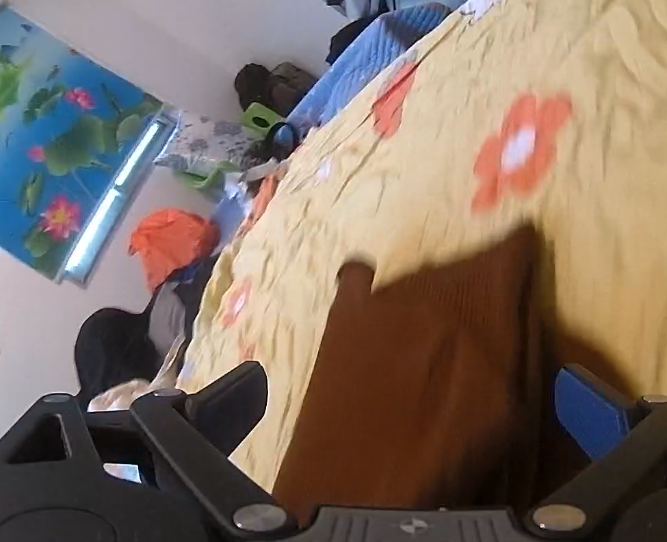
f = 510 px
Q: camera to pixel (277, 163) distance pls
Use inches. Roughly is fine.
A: 46 in
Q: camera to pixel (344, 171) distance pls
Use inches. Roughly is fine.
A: 25 in
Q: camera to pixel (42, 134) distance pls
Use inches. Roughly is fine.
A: 93 in
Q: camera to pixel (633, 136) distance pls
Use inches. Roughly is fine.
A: 9 in
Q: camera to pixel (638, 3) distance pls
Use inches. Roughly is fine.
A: 10 in
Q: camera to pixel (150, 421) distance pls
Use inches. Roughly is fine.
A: 3 in
